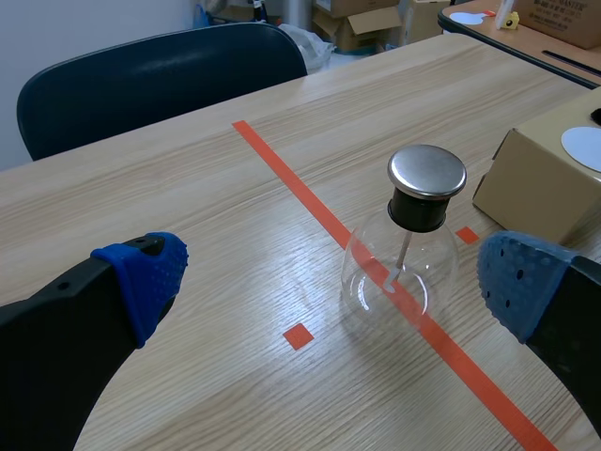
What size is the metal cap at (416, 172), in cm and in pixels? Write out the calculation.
Physical size ≈ 4.9 cm
Edge pixels: (388, 172), (466, 172)
Apparent size = 466 − 388 = 78 px
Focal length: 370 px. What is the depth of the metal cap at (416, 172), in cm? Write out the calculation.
Depth = focal length × physical size / apparent size = 370 × 4.9 / 78 = 23.2 cm
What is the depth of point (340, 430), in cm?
27.5
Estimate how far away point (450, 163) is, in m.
0.236
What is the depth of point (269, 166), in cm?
46.4
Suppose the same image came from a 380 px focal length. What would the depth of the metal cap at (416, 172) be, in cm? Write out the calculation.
Depth = focal length × physical size / apparent size = 380 × 4.9 / 78 = 23.9 cm
